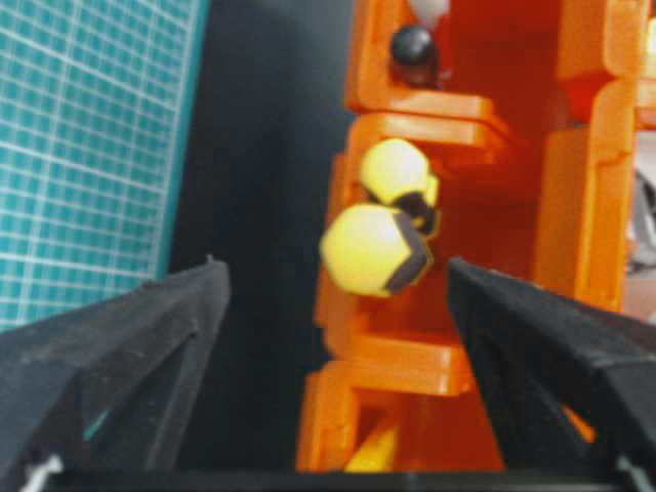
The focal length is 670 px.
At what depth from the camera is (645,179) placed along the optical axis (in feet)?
0.807

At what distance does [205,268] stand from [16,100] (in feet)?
0.693

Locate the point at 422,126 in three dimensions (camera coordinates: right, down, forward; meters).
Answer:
(0.041, -0.054, 0.277)

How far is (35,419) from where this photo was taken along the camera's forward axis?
78mm

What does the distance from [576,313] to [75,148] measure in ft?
0.926

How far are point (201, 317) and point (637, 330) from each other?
0.263 feet

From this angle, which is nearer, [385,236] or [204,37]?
[385,236]

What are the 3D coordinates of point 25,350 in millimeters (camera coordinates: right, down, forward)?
(-40, 13, 89)

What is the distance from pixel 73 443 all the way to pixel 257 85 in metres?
0.391

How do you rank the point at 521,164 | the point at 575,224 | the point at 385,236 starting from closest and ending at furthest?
the point at 385,236
the point at 575,224
the point at 521,164

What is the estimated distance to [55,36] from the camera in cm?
31.6

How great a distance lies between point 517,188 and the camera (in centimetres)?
35.5

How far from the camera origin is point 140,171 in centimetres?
36.5

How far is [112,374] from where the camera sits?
0.092 m

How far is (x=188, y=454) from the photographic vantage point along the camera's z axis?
0.412 metres

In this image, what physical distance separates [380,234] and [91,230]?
194 mm

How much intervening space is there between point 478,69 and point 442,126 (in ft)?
0.415

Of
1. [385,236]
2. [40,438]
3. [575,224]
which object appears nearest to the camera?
[40,438]

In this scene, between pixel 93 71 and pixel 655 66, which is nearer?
pixel 655 66

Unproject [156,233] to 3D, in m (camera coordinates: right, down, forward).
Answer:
(-0.095, -0.013, 0.376)

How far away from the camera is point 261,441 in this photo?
0.477 metres

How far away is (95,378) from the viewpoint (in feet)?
0.286

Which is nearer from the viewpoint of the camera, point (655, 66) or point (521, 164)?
point (655, 66)
